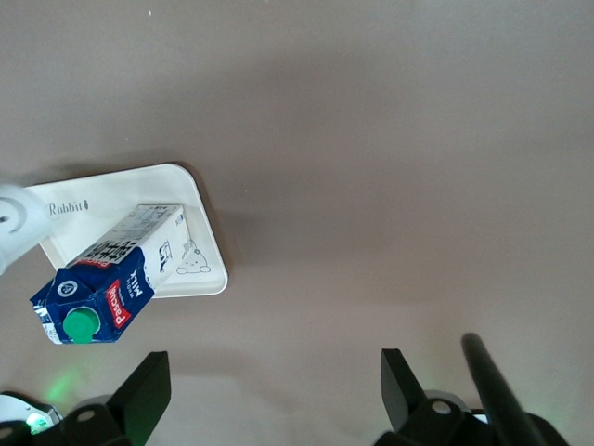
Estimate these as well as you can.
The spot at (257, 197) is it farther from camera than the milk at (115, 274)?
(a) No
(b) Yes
(b) Yes
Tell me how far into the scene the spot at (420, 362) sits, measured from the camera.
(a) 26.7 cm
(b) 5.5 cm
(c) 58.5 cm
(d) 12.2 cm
(c) 58.5 cm
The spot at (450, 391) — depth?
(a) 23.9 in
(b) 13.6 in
(a) 23.9 in
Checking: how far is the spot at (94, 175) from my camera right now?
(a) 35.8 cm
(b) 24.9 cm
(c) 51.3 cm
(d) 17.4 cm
(c) 51.3 cm
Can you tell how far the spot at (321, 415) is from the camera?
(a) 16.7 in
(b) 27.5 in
(b) 27.5 in
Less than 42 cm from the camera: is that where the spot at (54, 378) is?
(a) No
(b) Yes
(a) No
